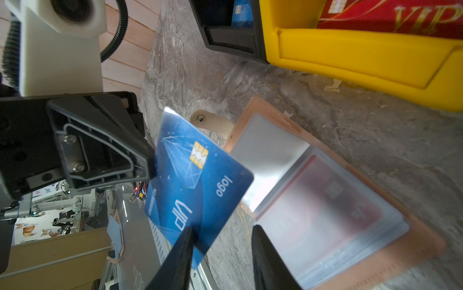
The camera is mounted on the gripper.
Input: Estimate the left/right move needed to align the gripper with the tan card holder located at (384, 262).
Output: 4.3 inches to the right, roughly.
